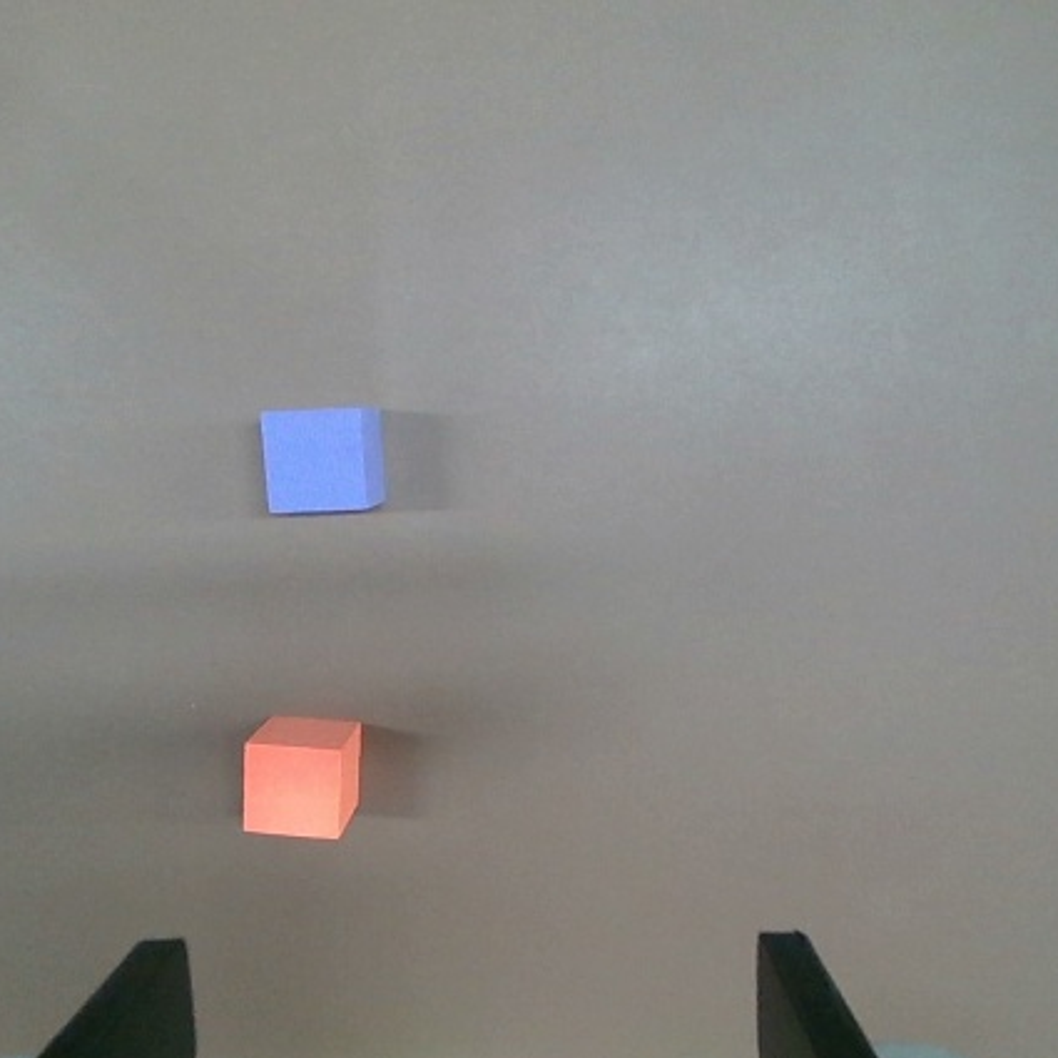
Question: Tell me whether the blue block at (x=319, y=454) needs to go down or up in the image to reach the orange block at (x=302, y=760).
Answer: down

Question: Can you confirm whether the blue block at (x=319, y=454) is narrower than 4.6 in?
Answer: yes

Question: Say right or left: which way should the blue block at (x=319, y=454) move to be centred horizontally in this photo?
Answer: right

